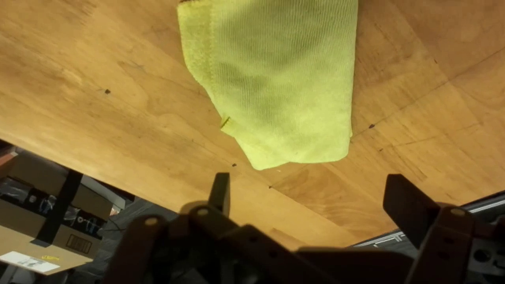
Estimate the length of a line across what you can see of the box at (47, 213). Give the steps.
Physical span: about 34.0 cm
Edges: (29, 269), (60, 173)
Span in the image = sqrt((60 - 29)^2 + (269 - 173)^2) = 101 px
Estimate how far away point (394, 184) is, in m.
0.149
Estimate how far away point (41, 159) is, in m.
0.923
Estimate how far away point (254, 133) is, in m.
0.270
